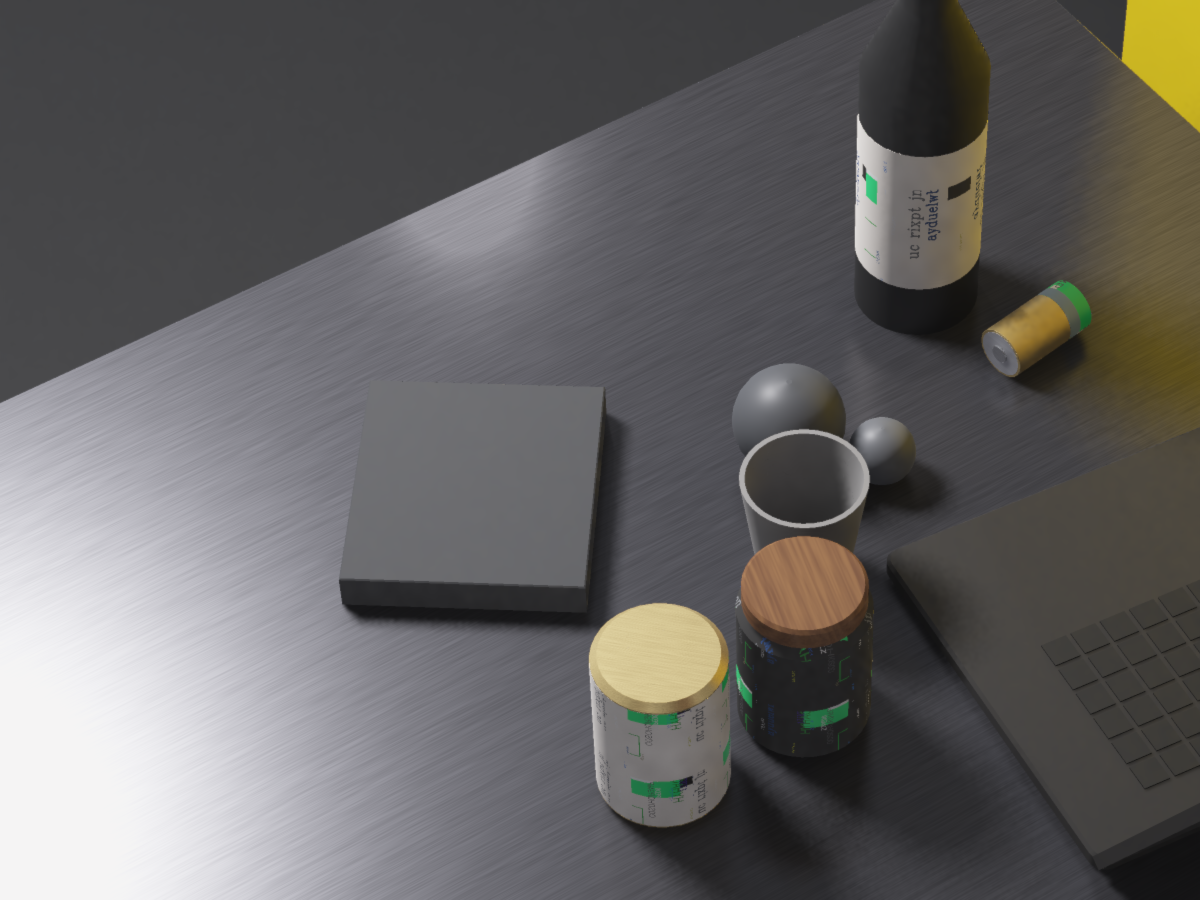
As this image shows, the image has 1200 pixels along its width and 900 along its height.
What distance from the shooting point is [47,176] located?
145.12 inches

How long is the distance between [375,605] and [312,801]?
140mm

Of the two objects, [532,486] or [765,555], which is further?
[532,486]

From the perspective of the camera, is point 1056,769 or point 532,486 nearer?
point 1056,769

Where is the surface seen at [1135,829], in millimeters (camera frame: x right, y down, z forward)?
(288, 204, 1948)

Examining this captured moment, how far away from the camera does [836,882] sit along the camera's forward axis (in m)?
1.947

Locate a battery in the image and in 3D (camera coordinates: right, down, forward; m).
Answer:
[1036, 328], at (0.261, -0.073, 2.169)

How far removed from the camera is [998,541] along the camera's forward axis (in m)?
2.085

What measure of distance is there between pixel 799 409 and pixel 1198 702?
0.284 meters

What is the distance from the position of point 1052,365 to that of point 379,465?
16.22 inches

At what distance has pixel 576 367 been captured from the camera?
2203 mm

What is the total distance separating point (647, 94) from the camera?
3.734 metres

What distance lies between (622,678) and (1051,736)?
254 mm

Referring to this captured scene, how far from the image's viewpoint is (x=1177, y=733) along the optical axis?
1.990 metres

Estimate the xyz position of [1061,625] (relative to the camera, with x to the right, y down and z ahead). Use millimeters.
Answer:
(260, 99, 2042)

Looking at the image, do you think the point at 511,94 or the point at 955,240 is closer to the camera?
the point at 955,240

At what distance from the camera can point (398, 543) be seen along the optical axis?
6.841 ft

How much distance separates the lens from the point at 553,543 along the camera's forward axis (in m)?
2.081
